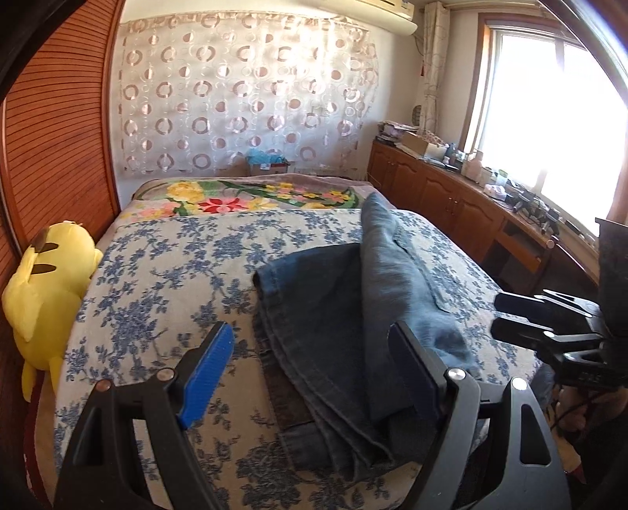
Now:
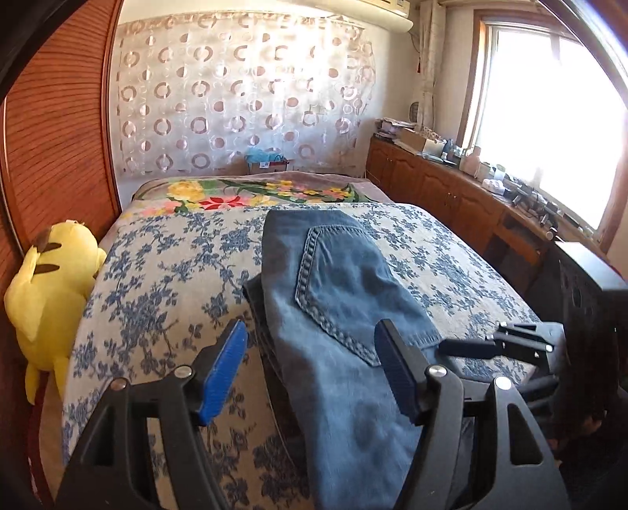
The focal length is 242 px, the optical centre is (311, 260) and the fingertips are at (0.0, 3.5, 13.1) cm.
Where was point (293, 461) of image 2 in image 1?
[276, 474]
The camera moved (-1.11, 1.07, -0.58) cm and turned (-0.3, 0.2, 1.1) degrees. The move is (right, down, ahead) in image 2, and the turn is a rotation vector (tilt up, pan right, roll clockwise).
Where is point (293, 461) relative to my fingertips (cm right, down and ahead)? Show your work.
Same point in image 1: (276, 474)
Lens distortion: too large to triangulate
Estimated depth ≈ 13.0 cm
Right of the camera ≈ -1.3 cm
Down from the camera ≈ 14.5 cm
From the fingertips = (right, down, depth) - fingertips = (-1.3, 14.5, 13.0) - (0.0, 3.5, 13.1) = (-1.3, 11.0, -0.1) cm
Between the fingers? no
